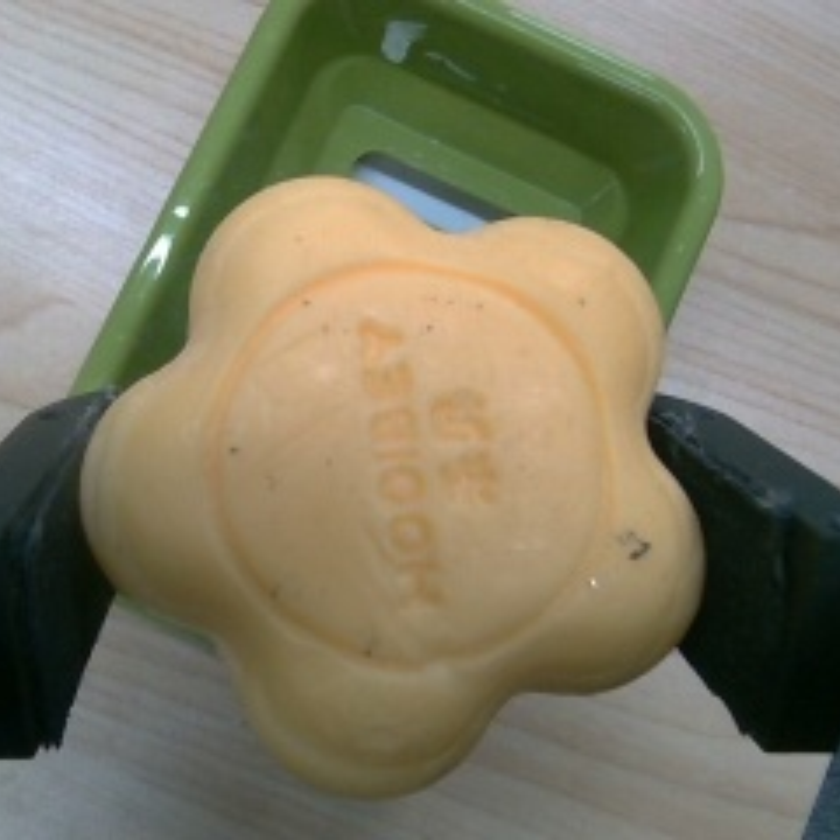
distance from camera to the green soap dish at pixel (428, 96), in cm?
15.9 centimetres.
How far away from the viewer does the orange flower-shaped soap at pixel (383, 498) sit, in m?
0.065 metres.
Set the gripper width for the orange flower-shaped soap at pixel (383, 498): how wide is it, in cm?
5.7 centimetres.
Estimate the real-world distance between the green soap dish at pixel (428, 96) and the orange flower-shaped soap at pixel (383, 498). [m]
0.121 metres.
